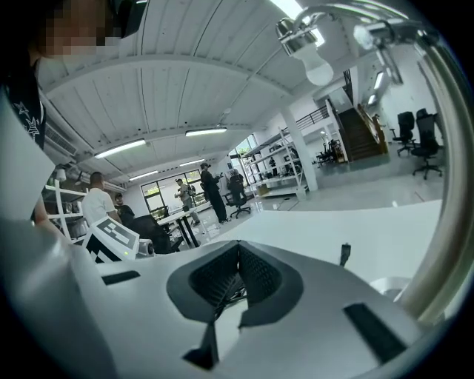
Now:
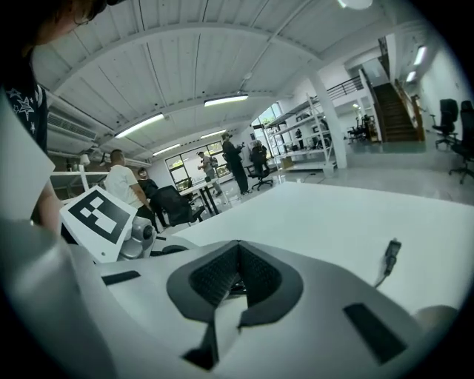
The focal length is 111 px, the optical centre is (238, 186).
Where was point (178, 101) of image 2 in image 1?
[160, 129]
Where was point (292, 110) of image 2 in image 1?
[265, 142]
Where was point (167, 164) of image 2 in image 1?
[142, 191]
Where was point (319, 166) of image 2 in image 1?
[292, 191]
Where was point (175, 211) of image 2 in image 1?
[153, 241]
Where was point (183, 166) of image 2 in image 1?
[159, 193]
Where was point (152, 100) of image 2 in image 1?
[136, 124]
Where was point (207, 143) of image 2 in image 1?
[185, 171]
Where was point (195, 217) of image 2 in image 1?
[173, 249]
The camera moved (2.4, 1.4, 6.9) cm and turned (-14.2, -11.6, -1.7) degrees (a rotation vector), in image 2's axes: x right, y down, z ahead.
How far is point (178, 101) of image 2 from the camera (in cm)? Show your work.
Same point in image 1: (160, 129)
Lens distortion: too large to triangulate
Estimated depth ≈ 211.5 cm
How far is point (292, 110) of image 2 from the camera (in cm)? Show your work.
Same point in image 1: (265, 142)
Lens distortion: too large to triangulate
Estimated depth ≈ 247.5 cm
